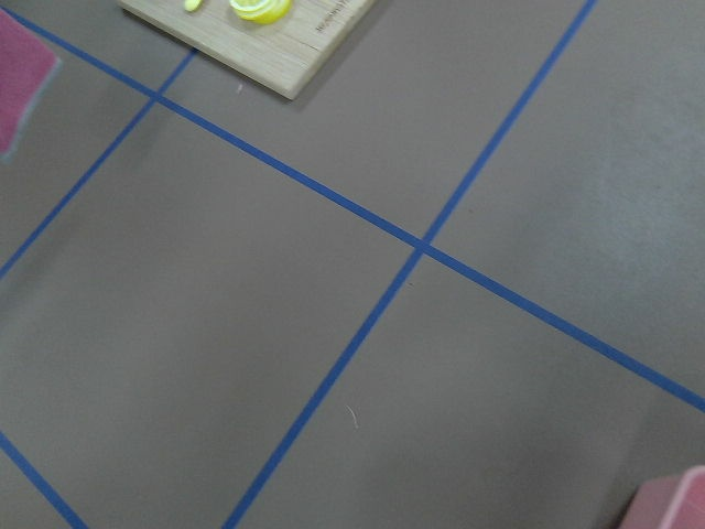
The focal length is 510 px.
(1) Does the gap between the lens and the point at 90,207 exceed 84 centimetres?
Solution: no
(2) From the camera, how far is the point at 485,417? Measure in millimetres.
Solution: 437 millimetres, roughly.
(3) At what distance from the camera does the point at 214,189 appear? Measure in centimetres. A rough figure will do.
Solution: 57 centimetres.
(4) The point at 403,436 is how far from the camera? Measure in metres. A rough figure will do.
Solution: It's about 0.44 metres away.
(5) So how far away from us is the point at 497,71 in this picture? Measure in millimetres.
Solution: 558 millimetres.
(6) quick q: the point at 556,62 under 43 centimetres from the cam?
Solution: no
